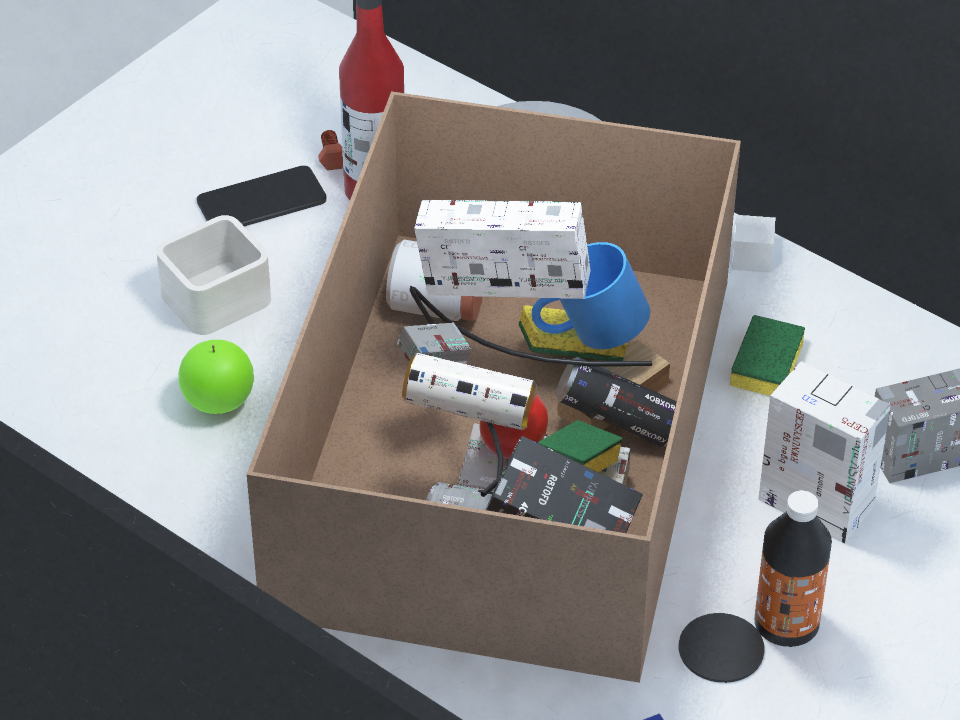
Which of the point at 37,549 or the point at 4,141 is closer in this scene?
the point at 37,549

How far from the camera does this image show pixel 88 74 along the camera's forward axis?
4.493 metres

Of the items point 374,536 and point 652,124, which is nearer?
point 374,536

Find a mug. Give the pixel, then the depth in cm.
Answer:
(603, 302), 283.2 cm

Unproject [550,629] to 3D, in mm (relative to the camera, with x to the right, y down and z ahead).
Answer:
(71, 271, 2636)

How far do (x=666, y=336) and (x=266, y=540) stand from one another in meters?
0.608

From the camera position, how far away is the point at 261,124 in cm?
327.9

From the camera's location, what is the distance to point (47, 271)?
10.141 ft

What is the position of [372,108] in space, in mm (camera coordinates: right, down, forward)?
(-125, -293, 3057)

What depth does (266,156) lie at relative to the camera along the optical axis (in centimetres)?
323.6

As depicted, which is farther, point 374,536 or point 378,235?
point 378,235

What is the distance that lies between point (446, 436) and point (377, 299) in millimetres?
233

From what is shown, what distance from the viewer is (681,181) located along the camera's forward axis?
2.976 metres

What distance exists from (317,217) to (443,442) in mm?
403

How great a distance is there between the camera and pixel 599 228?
10.019 ft

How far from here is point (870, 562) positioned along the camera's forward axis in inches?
109.40

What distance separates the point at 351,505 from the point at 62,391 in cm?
52.8

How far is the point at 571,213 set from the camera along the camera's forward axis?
278.0cm
